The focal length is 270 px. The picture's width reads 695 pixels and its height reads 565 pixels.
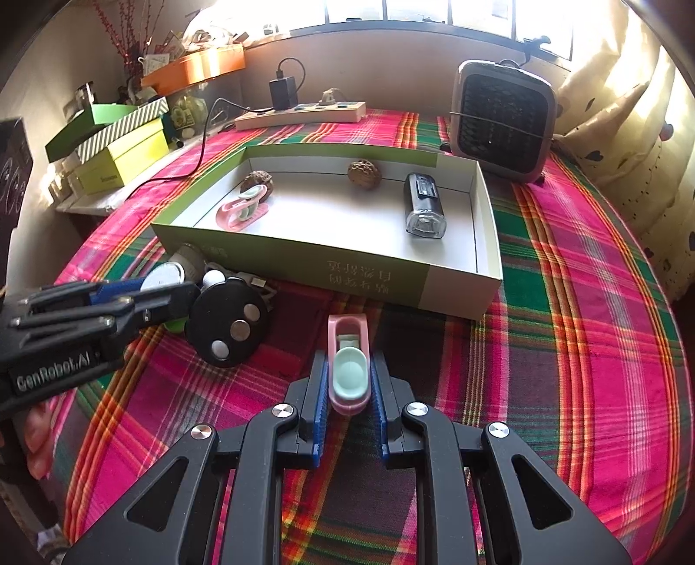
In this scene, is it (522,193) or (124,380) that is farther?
(522,193)

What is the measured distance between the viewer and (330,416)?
0.113 meters

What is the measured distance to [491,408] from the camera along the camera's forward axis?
0.351 ft

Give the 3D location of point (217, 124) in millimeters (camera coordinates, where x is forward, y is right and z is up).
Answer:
(518, -319, 417)

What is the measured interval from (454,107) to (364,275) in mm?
242

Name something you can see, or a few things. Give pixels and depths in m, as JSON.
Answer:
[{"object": "spool", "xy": [163, 276], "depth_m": 0.130}, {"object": "box", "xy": [374, 274], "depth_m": 0.131}]

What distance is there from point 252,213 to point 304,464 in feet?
0.622

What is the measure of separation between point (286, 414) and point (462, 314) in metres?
0.103

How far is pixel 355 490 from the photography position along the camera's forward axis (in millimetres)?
90

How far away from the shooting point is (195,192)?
20.1 cm

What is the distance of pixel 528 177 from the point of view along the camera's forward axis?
0.223 m

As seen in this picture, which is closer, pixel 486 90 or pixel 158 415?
pixel 158 415

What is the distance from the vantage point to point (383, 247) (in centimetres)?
17.7

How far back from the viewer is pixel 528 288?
150 millimetres

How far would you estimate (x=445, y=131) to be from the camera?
35.8 centimetres

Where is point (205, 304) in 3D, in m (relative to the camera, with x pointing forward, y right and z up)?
(0.123, -0.071, -0.006)

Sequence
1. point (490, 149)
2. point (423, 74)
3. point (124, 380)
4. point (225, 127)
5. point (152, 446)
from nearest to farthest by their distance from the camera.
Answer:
point (152, 446) → point (124, 380) → point (490, 149) → point (423, 74) → point (225, 127)

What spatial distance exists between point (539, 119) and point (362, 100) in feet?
1.478
